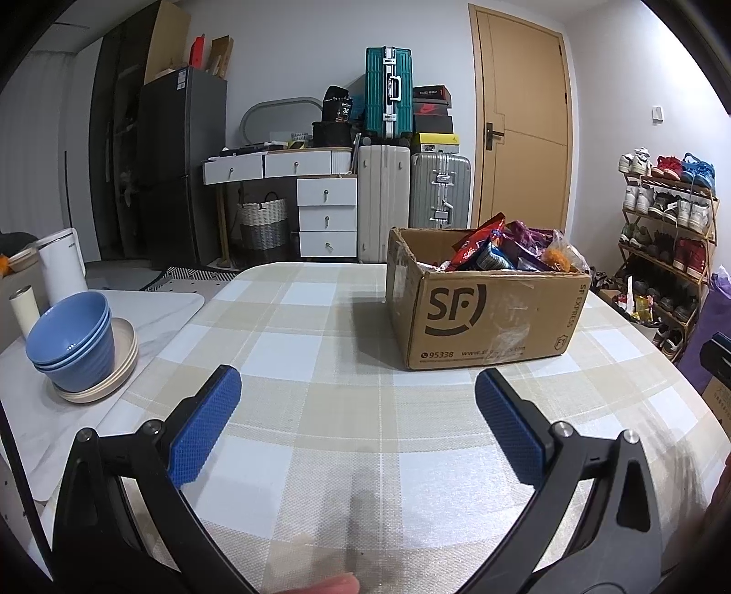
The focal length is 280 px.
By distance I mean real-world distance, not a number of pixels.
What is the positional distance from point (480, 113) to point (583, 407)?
2.38 m

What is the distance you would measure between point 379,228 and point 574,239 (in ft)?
6.59

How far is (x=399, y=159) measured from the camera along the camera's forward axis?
1.52m

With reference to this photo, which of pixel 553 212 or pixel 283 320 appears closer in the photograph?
pixel 283 320

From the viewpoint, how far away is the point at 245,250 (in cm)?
187.0

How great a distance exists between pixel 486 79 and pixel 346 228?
1.78 meters

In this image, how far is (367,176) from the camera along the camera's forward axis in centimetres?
157.4

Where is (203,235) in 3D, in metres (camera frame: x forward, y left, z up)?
(1.831, 1.138, 0.390)

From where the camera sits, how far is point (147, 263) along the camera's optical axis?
1.96 meters

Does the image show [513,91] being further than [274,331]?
Yes

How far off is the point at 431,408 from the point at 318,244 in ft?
5.40

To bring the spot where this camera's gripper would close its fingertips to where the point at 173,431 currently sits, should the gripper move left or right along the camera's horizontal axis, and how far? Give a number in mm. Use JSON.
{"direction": "left", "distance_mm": 53}

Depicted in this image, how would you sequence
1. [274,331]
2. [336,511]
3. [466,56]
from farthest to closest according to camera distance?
[466,56], [274,331], [336,511]

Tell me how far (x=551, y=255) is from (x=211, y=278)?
1926mm

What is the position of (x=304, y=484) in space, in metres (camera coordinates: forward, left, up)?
(0.157, 0.037, -0.134)

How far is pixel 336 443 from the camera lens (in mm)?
191

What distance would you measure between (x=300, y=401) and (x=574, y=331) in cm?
37.7

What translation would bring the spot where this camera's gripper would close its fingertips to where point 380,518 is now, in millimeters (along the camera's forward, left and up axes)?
(3, -14, -110)

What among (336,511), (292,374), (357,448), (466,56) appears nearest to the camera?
(336,511)

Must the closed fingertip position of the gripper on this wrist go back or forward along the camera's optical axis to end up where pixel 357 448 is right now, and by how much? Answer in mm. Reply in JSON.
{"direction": "forward", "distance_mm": 58}

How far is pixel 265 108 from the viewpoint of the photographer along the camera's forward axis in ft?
5.88

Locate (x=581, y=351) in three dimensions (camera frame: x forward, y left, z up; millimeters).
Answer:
(274, -290, -82)

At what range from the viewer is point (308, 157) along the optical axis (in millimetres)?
1556

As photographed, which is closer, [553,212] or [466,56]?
[466,56]

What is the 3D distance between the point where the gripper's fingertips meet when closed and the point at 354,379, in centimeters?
14.0

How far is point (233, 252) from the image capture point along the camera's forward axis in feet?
6.48

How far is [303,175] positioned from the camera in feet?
5.27
